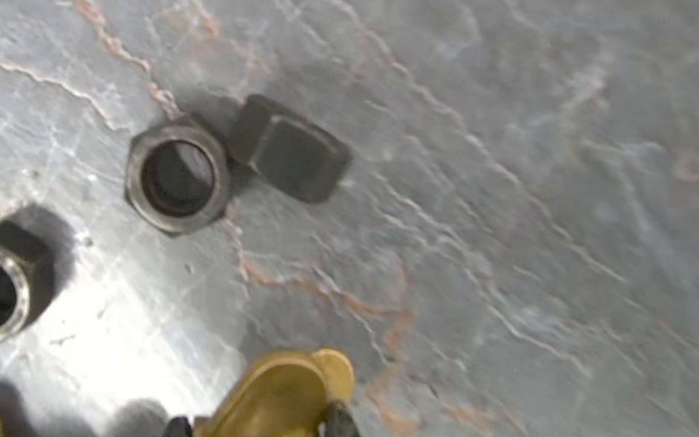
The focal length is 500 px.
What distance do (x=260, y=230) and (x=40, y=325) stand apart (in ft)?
0.177

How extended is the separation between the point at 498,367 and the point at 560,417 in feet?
0.065

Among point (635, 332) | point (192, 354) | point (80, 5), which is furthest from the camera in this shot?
point (635, 332)

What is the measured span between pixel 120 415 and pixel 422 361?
7.1cm

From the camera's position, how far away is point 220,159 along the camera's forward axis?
0.309 ft

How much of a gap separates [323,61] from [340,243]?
0.122ft

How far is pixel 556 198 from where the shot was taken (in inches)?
4.84

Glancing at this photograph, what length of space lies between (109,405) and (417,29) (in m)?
0.104

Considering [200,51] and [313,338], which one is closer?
[200,51]

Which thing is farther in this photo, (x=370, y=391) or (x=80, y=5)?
(x=370, y=391)

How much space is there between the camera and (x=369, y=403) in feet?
0.416

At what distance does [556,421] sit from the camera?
137 mm

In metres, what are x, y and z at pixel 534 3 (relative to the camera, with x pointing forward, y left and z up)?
(0.111, -0.037, 0.042)

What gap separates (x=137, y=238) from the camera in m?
0.106

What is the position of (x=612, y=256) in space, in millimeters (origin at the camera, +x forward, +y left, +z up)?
(129, -57, -7)

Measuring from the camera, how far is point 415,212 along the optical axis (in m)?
0.117

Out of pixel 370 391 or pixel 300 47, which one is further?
pixel 370 391

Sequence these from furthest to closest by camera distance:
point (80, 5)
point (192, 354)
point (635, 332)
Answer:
point (635, 332), point (192, 354), point (80, 5)

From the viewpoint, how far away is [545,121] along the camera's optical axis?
0.387ft

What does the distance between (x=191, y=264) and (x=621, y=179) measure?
0.314 ft

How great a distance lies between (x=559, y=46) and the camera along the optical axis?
0.115 meters

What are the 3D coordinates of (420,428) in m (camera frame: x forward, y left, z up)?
(0.131, -0.015, -0.045)

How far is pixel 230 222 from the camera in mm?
109
